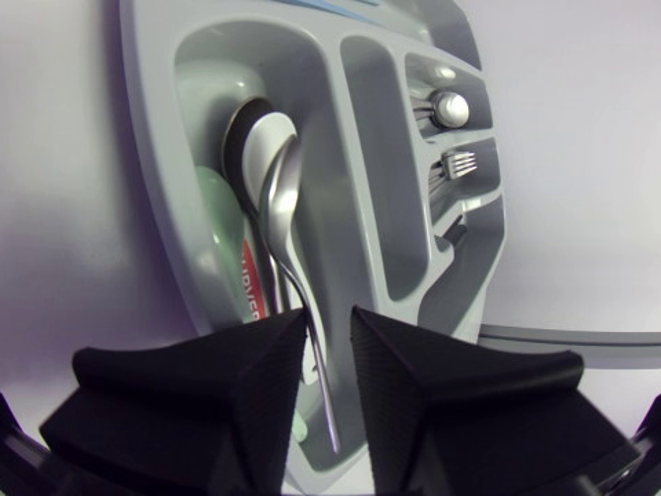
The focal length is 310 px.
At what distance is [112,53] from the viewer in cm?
7.2

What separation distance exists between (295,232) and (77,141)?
0.09 meters

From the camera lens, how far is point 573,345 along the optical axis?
40.7cm

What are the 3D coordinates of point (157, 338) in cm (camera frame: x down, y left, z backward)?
(3.3, 6.1, -9.6)

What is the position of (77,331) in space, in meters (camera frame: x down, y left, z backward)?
(0.028, 0.080, -0.073)

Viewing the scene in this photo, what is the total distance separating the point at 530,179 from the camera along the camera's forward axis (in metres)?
0.56

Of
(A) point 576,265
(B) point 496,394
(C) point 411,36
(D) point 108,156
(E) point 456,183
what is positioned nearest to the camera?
(B) point 496,394

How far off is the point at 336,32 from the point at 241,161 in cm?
6.3

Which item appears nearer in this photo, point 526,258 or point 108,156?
point 108,156

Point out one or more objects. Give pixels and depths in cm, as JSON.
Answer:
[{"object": "spoon", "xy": [277, 179], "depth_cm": 10.1}]

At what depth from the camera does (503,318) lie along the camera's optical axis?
0.73m

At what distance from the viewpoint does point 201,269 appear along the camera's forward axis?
76 mm

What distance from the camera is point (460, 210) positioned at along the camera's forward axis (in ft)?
0.90

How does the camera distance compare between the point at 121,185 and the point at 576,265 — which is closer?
the point at 121,185

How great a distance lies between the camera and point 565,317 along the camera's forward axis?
2.025 ft

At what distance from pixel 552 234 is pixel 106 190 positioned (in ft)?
2.45

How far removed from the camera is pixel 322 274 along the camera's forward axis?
0.14 metres

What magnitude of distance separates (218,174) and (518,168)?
648 mm
